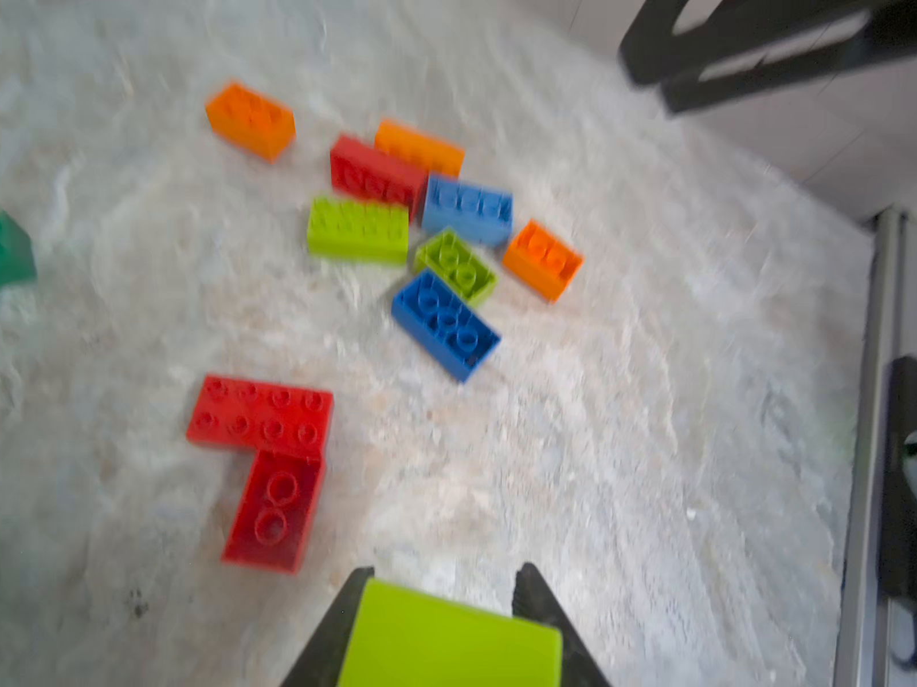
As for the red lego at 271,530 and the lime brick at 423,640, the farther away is the red lego.
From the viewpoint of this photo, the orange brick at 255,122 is 25.4 centimetres away.
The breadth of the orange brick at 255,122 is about 3.5 centimetres.
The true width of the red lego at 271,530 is 3.2 centimetres.
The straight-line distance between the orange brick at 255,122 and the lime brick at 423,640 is 29.6 centimetres.
